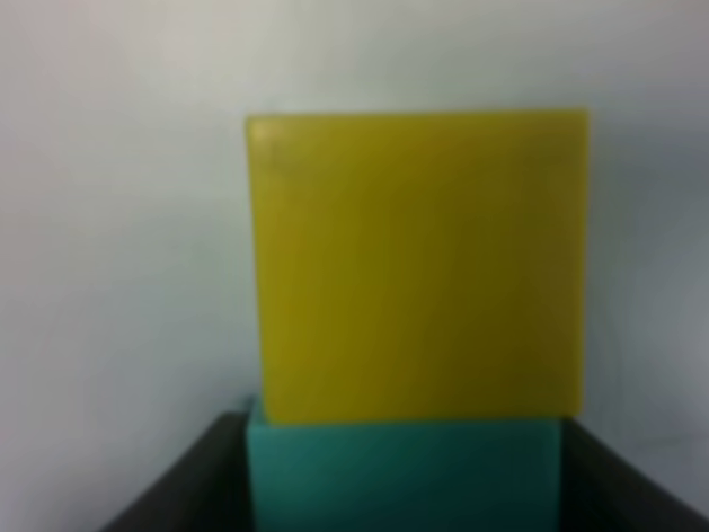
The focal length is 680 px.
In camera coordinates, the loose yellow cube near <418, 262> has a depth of 3.6 inches.
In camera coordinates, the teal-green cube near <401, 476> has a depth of 3.8 inches.
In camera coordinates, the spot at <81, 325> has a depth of 4.8 inches.
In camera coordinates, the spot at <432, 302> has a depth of 3.6 inches.
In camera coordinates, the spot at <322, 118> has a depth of 3.4 inches.
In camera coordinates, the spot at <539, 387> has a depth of 3.7 inches.
